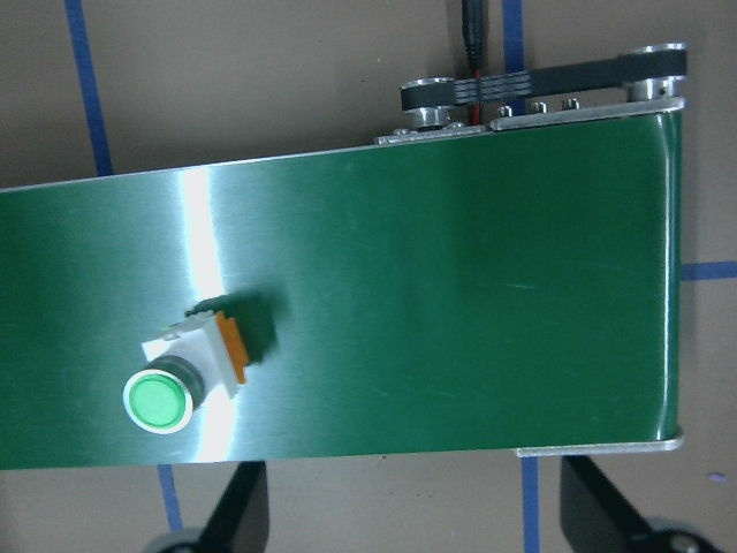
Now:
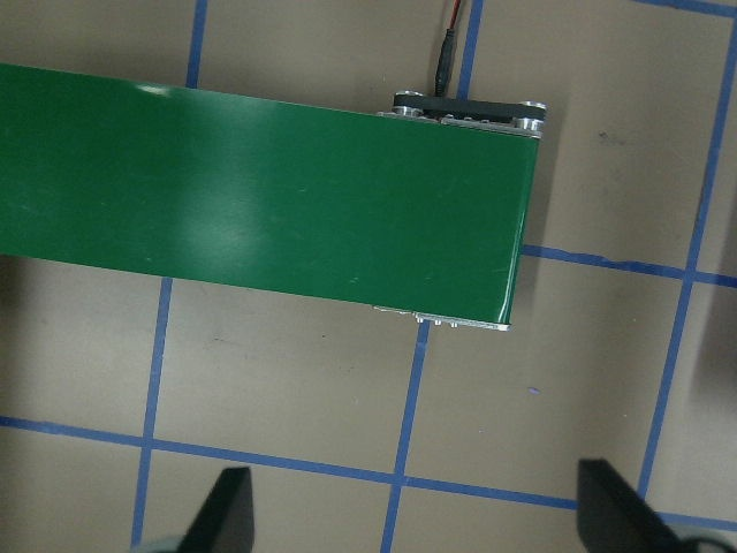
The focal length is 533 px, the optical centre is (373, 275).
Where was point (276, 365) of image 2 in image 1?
[329, 505]
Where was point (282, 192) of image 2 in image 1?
[256, 309]
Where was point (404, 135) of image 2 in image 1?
[432, 167]
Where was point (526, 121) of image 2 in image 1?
[651, 84]
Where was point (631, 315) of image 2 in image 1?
out of view
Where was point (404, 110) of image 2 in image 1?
[423, 113]
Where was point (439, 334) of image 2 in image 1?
hidden
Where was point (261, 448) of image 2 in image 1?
out of view
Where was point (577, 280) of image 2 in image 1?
out of view
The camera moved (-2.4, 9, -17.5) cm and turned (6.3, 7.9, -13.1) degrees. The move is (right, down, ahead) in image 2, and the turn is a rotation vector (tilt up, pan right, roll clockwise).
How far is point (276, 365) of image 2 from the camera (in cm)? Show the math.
Match in image 1: (329, 505)
Lens distortion: small
With the camera's turn undone = (329, 505) rotated by (-6.3, -7.9, 13.1) degrees = (187, 559)
Shift in y = 559 - 365 = 194 px
Pixels from centre = 559 - 275 = 284 px
Depth = (focal length × move down - pixels from centre × move ahead) / shift = (533 × 9 - 284 × (-17.5)) / 194 = (4797 - (-4970)) / 194 = 9767 / 194 = 50.3 cm
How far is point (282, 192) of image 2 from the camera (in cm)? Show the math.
Match in image 1: (256, 309)
Lens distortion: small
With the camera's turn undone = (256, 309) rotated by (-6.3, -7.9, 13.1) degrees = (163, 333)
Shift in y = 333 - 192 = 141 px
Pixels from centre = 333 - 275 = 58 px
Depth = (focal length × move down - pixels from centre × move ahead) / shift = (533 × 9 - 58 × (-17.5)) / 141 = (4797 - (-1015)) / 141 = 5812 / 141 = 41.2 cm
